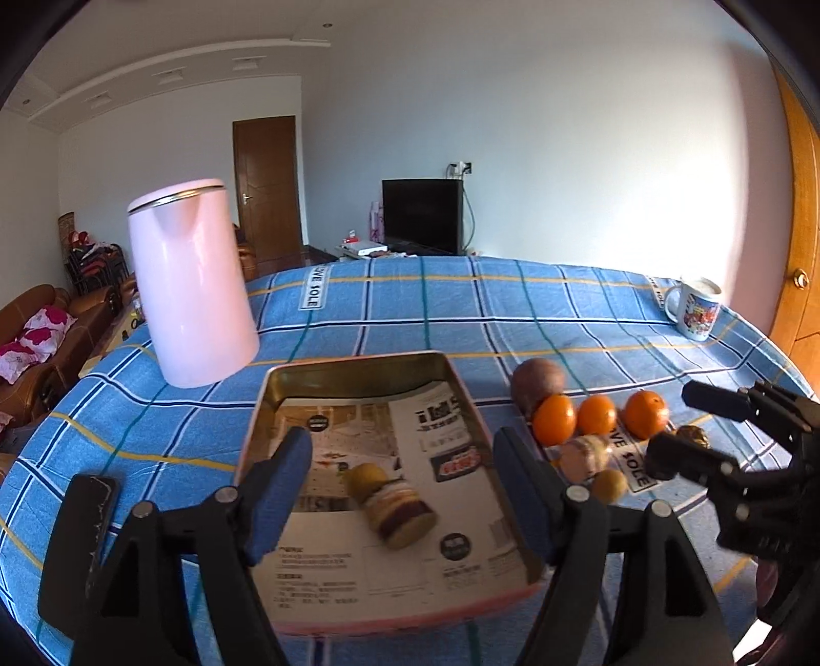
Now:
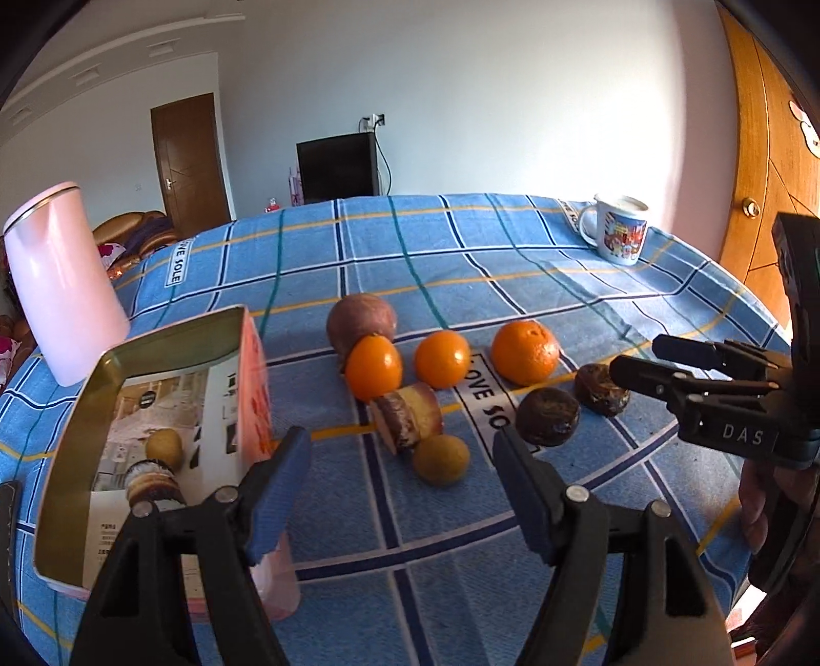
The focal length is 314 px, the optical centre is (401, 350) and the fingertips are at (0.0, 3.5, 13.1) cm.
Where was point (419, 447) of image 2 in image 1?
[600, 477]
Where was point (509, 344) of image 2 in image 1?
[639, 408]
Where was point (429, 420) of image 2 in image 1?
[604, 459]
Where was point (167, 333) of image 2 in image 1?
[364, 364]
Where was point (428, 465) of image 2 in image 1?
[606, 489]
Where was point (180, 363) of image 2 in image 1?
[355, 393]
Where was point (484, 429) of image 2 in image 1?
[624, 468]
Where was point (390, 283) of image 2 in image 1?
[530, 345]
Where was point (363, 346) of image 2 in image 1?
[551, 402]
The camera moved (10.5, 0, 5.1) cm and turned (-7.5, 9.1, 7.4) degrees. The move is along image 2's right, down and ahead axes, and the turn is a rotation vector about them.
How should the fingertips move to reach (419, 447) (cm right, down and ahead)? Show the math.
Match in image 1: (600, 477)
Lens distortion: too large to triangulate
Depth ≈ 14.5 cm
Right of the camera = (x - centre x) · depth / focal length = (419 - 401) · 14.5 / 314 = 0.8 cm
Down from the camera = (y - centre y) · depth / focal length = (447 - 350) · 14.5 / 314 = 4.5 cm
Offset = (right, down, depth) - fingertips = (0.8, 4.5, 14.5) - (0.0, 3.5, 13.1) = (0.8, 1.0, 1.4) cm
Between the fingers? maybe
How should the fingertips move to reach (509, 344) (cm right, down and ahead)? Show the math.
Match in image 1: (639, 408)
Lens distortion: too large to triangulate
Depth ≈ 19.1 cm
Right of the camera ≈ 6.9 cm
Down from the camera ≈ -0.4 cm
Offset = (right, down, depth) - fingertips = (6.9, -0.4, 19.1) - (0.0, 3.5, 13.1) = (6.9, -3.9, 6.0) cm
Between the fingers? no
